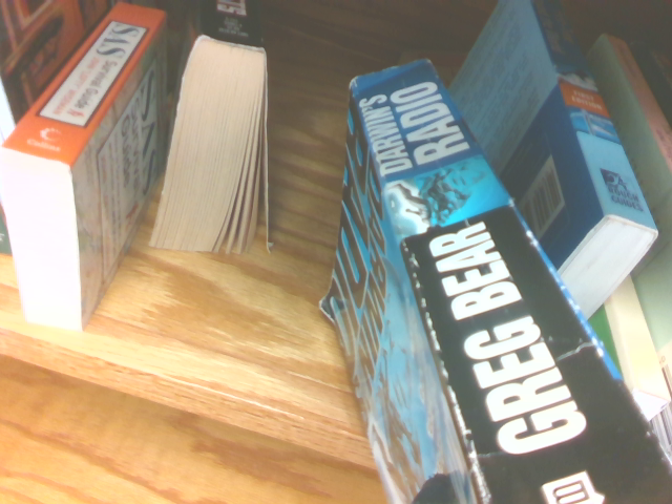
Q: What's the depth of the orange-spined book in this frame? Answer "none" if you can't see it.
A: 0.200 metres
Q: What is the distance between the camera and point (116,350)?
A: 0.239 metres
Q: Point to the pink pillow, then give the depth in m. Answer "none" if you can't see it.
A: none
